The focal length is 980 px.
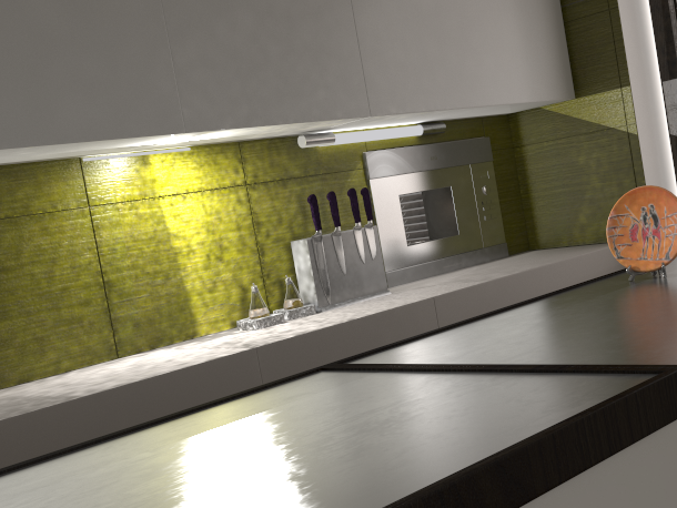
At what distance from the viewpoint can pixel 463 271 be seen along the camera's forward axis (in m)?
3.49

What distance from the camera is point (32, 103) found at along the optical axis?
2220 mm

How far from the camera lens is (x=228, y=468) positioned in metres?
1.07

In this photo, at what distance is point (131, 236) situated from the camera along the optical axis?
2.73m

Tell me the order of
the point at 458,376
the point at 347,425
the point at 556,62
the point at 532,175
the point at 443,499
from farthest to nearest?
the point at 532,175, the point at 556,62, the point at 458,376, the point at 347,425, the point at 443,499

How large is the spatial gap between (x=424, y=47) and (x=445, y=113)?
28cm

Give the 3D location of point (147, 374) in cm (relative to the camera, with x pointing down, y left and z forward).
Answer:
(27, 44, 227)

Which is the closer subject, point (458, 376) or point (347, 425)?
point (347, 425)

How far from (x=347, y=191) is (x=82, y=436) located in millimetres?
1264

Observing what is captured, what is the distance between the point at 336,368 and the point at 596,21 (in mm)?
2358

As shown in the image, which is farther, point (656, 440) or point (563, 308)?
point (563, 308)

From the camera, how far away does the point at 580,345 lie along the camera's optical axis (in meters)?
1.42

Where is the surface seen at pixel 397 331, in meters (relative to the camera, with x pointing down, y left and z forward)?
(0.21, -0.17, 2.72)

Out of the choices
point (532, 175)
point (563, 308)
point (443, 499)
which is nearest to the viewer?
point (443, 499)

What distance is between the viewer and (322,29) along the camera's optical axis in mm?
2799

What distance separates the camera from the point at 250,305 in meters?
2.97

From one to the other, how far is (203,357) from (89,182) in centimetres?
62

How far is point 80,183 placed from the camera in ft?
8.67

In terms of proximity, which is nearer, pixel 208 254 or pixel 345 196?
pixel 208 254

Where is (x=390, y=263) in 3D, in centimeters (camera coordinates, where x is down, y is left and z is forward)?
(3, -18, 335)

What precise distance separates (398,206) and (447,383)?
211 cm

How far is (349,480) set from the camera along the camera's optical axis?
3.08ft

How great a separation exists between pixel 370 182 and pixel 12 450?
5.41 feet
